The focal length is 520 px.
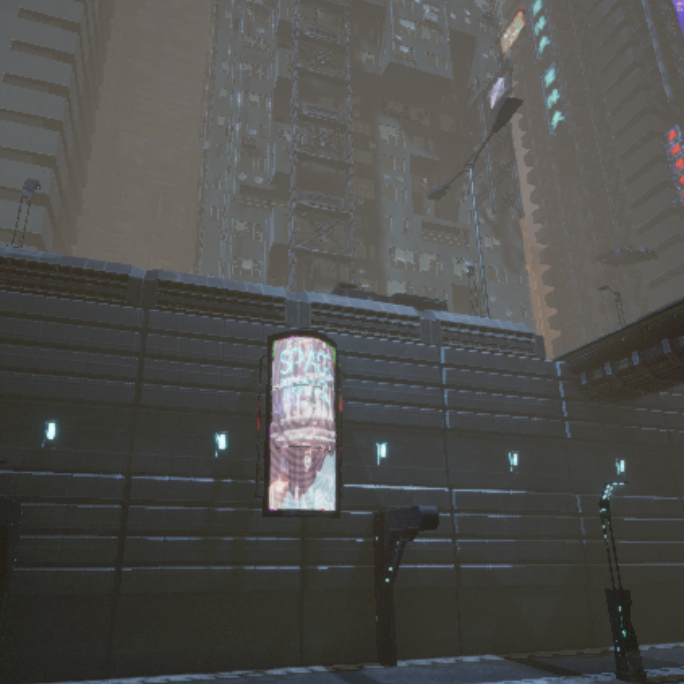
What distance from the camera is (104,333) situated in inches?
694

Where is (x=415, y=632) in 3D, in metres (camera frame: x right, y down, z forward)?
(2.58, 10.37, 17.81)

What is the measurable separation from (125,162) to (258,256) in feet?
153

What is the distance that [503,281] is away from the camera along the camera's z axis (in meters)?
45.2

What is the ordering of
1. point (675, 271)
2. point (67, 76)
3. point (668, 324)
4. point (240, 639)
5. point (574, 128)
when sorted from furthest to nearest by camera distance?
point (574, 128) → point (675, 271) → point (67, 76) → point (668, 324) → point (240, 639)

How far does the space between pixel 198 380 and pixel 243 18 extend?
127 feet

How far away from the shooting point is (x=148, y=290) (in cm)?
1909

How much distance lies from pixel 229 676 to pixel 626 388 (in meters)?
19.0

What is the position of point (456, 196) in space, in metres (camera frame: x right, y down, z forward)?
(10.40, -13.23, 50.27)

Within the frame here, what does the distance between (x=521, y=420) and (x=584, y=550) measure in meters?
5.81

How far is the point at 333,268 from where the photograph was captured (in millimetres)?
37750

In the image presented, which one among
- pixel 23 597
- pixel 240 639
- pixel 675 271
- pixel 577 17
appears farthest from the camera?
pixel 577 17

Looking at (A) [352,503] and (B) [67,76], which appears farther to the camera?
(B) [67,76]

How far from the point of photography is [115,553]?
15241 millimetres

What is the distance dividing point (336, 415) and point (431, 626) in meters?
8.30

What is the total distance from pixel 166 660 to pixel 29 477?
7015 mm

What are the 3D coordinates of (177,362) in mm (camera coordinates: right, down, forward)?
(-5928, 774, 18196)

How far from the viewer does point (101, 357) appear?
17.3 metres

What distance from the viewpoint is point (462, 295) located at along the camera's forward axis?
44872 millimetres

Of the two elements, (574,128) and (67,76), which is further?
(574,128)

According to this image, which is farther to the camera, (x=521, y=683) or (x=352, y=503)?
(x=352, y=503)

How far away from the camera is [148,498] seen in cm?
1614

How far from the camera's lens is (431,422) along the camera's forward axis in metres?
20.9
